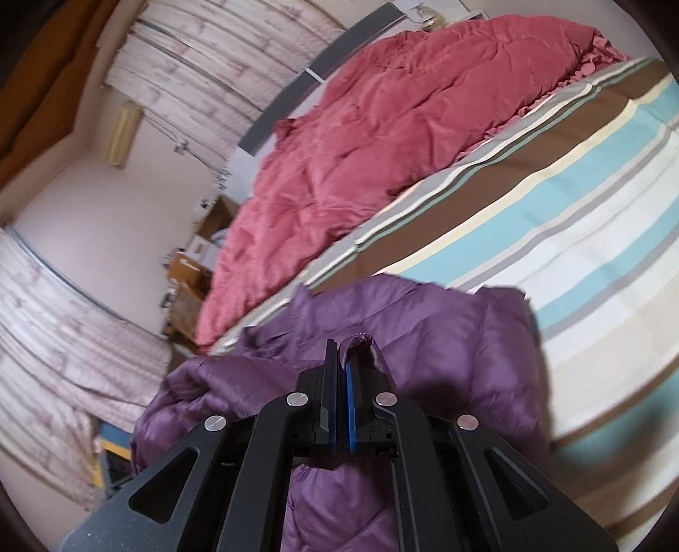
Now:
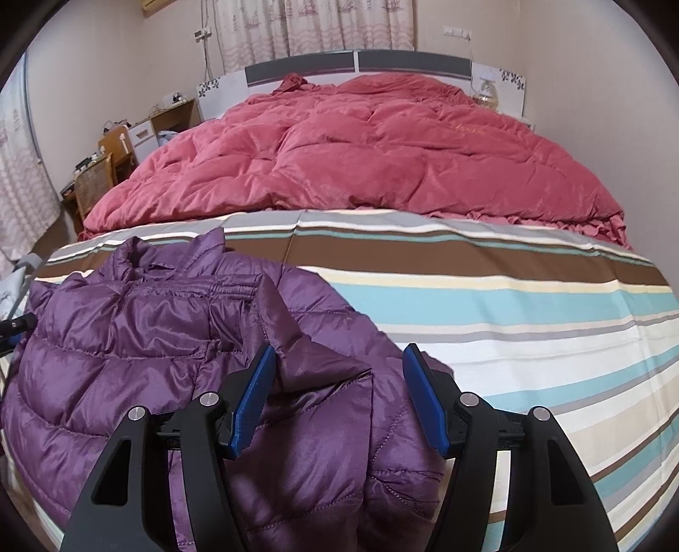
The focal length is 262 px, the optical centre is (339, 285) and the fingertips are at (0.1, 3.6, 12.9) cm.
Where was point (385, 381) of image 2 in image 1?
[456, 327]
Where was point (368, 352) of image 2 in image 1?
[441, 310]
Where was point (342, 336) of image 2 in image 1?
[419, 310]
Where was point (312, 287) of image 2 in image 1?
[384, 286]
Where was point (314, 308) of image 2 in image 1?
[392, 299]
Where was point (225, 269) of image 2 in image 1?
[319, 311]
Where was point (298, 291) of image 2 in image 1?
[375, 294]
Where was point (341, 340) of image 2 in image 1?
[419, 314]
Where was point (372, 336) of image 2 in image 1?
[442, 296]
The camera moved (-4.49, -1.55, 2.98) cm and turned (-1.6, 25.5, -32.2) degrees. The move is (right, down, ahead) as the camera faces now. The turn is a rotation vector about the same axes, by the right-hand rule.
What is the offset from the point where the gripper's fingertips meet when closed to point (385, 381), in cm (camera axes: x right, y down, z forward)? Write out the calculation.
Same point in image 1: (456, 327)
Lens distortion: small
Corrected for the turn = (456, 327) rotated by (1.6, -25.5, 32.2) degrees = (303, 338)
Disparity in x = 303 − 385 = -82 px
Pixels from centre = 303 − 339 = -36 px
Depth = (focal length × move right − pixels from centre × move ahead) ÷ disparity = (262 × (-4.49) − (-36) × 2.98) ÷ (-82) = (-1176.38 − (-107.28)) ÷ (-82) = -1069.1 ÷ (-82) = 13.0 cm
Right of the camera ≈ 2.4 cm
Down from the camera ≈ 5.0 cm
Offset = (right, down, depth) − fingertips = (2.4, 5.0, 13.0) − (0.1, 3.6, 12.9) = (2.3, 1.4, 0.1) cm
Between the fingers? maybe
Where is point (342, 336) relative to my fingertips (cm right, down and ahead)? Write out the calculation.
Same point in image 1: (419, 310)
Lens distortion: small
Corrected for the turn = (419, 310) rotated by (1.6, -25.5, 32.2) degrees = (283, 308)
Disparity in x = 283 − 342 = -59 px
Pixels from centre = 283 − 339 = -56 px
Depth = (focal length × move right − pixels from centre × move ahead) ÷ disparity = (262 × (-4.49) − (-56) × 2.98) ÷ (-59) = (-1176.38 − (-166.88)) ÷ (-59) = -1009.5 ÷ (-59) = 17.1 cm
Right of the camera = (x − centre x) × depth ÷ focal length = (342 − 339) × 17.1 ÷ 262 = 0.2 cm
Down from the camera = (y − centre y) × depth ÷ focal length = (336 − 285) × 17.1 ÷ 262 = 3.3 cm
Offset = (right, down, depth) − fingertips = (0.2, 3.3, 17.1) − (0.1, 3.6, 12.9) = (0.1, -0.3, 4.2) cm
Between the fingers? no
